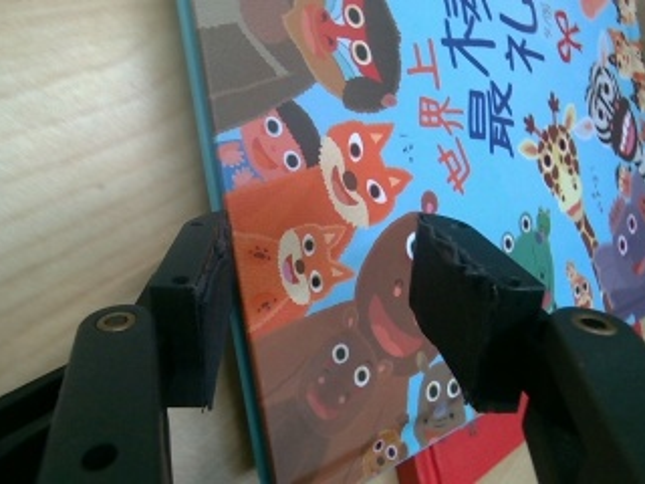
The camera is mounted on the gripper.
<question>Estimate the distance between the camera and the book at (496, 130). I need it in meters. Reply in plain English.</question>
<answer>I'd say 0.179 metres.</answer>
<question>Determine whether the spot at pixel (438, 25) is positioned farther from the camera than the spot at pixel (97, 335). (Y/N)</question>
<answer>Y</answer>
<question>Find the distance between the spot at pixel (283, 452) and the camera. I need it in meters. Reply in plain English.</question>
<answer>It's 0.103 metres away.</answer>
<question>the spot at pixel (498, 432) vs the spot at pixel (345, 21), which is further away
Reply in plain English.</question>
<answer>The spot at pixel (498, 432) is farther.</answer>
<question>Tell me the distance from the viewpoint to the spot at pixel (109, 299). I need it in meters. Reply in plain English.</question>
<answer>Estimated at 0.103 metres.</answer>
